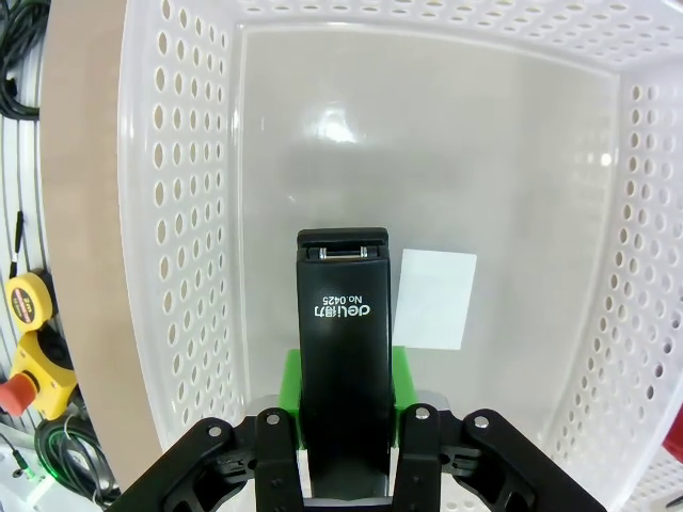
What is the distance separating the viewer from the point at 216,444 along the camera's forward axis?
90mm

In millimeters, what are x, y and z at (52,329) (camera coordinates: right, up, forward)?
(-332, -75, 352)

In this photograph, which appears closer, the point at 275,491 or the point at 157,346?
the point at 275,491

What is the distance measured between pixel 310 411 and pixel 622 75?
7.92 inches

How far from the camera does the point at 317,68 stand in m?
0.151

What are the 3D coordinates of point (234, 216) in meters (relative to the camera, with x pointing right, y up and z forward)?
(-0.049, 0.022, 0.171)

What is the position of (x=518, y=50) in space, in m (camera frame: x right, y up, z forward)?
(0.078, 0.095, 0.141)

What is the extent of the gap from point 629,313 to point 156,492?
20.2 cm

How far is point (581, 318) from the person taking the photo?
0.182m

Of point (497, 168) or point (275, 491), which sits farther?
point (497, 168)

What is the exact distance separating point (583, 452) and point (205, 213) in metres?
0.230

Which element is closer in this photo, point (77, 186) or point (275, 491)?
point (275, 491)

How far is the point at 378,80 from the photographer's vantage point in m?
0.152

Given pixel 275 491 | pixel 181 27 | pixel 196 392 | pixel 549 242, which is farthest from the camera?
pixel 549 242

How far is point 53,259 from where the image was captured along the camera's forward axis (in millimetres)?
184

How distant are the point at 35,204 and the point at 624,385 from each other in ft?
1.659

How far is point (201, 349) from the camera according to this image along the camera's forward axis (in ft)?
0.483

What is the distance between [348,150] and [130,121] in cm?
9.4

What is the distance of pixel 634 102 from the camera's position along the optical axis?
0.136 metres

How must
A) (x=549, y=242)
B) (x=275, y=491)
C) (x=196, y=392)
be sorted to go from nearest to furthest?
1. (x=275, y=491)
2. (x=196, y=392)
3. (x=549, y=242)

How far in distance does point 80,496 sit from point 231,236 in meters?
0.525

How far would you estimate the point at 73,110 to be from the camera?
0.523ft

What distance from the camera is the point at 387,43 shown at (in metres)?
0.145
